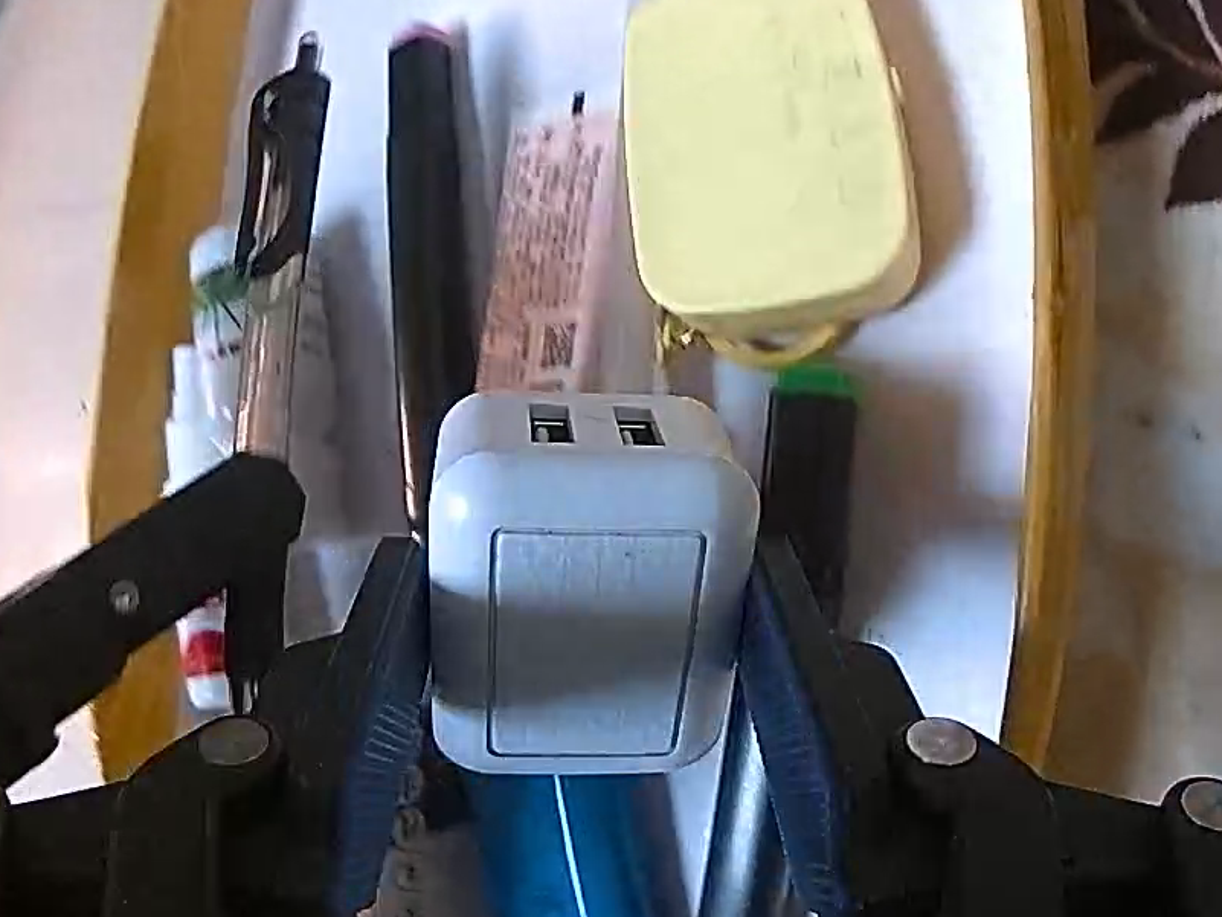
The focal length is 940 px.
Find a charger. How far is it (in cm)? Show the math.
Location: (585, 585)
Edge pixels: (429, 581), (743, 590)
Size in pixels = √((743 − 429)² + (590 − 581)²) = 314 px
True size ≈ 3.7 cm
Distance from the camera = focal length × true size / size in pixels = 940 × 3.7 / 314 = 11.1 cm
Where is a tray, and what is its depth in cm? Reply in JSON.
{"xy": [1042, 203], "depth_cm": 10.3}
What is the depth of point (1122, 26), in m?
0.138
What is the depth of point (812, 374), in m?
0.148
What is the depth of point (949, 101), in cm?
15.0
